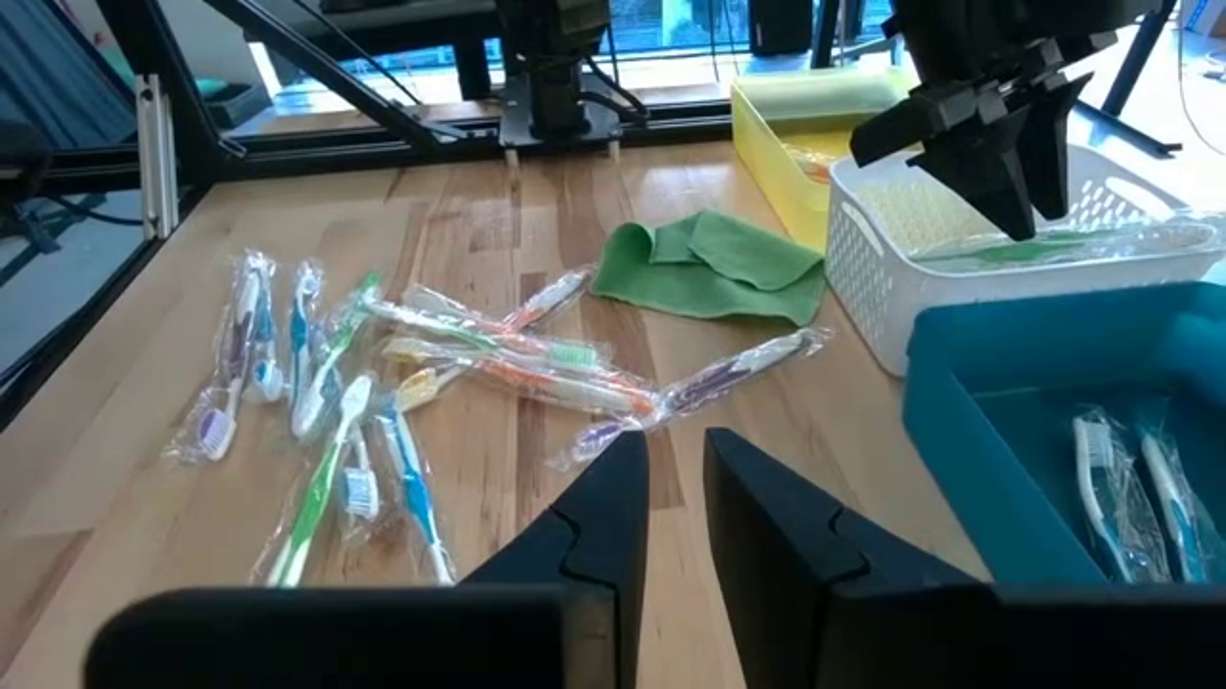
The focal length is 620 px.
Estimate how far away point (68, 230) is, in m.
0.572
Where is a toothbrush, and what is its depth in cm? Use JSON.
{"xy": [219, 422], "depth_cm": 36.5}
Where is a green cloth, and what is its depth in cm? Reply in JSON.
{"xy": [703, 266], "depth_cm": 47.5}
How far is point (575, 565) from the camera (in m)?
0.061
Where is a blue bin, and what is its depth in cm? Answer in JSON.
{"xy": [1023, 360], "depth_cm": 35.7}
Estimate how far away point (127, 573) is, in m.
0.299
